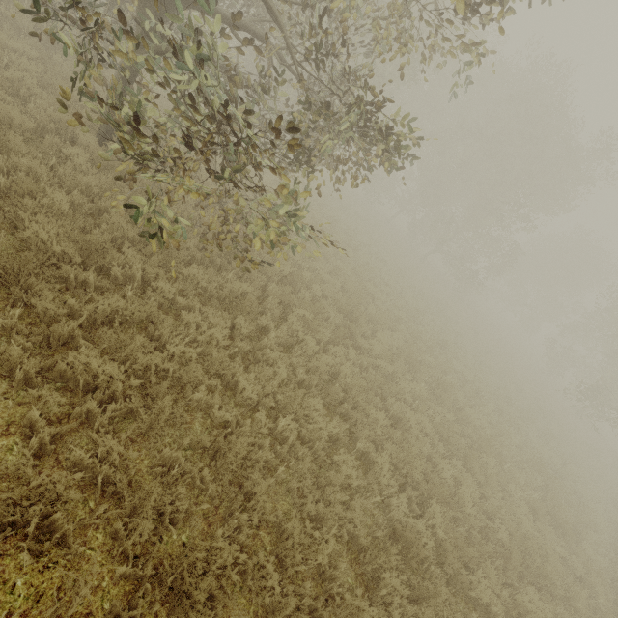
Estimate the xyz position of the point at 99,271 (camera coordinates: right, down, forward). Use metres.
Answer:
(-3.61, -0.64, 5.33)

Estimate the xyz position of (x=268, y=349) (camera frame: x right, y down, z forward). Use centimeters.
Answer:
(-81, 81, 624)

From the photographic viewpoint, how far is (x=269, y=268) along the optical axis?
28.3 feet

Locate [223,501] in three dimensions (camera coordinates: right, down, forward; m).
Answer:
(-1.12, 2.54, 4.07)

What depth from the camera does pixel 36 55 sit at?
8578mm

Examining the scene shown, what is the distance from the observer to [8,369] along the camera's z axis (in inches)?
137

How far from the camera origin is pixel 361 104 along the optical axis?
514 centimetres

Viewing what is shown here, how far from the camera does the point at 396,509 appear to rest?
5473 millimetres

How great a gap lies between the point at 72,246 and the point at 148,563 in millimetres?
4459

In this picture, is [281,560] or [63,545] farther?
[281,560]

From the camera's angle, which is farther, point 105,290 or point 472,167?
point 472,167

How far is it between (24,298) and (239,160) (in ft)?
12.2

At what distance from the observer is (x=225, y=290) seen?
6.87m

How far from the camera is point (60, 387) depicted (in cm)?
380

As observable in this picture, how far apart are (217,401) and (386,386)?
4840 mm

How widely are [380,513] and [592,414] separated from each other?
19329 mm

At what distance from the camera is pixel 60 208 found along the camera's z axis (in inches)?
208

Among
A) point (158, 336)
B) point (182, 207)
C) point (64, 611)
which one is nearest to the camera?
point (64, 611)

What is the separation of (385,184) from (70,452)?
102ft

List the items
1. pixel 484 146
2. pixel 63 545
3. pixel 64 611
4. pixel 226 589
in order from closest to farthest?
pixel 64 611
pixel 63 545
pixel 226 589
pixel 484 146

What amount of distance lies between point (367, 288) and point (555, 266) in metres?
28.8

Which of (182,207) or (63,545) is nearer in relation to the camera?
(63,545)

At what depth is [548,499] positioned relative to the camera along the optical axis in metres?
9.38
